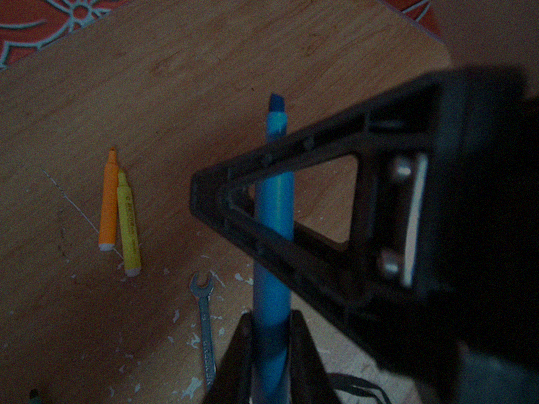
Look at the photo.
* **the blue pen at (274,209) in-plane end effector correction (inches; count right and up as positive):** 0.1, 1.8
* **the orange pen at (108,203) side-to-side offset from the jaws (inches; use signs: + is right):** -7.1
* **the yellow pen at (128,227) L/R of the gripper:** left
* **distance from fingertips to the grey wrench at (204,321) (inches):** 6.6
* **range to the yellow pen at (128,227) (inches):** 10.0
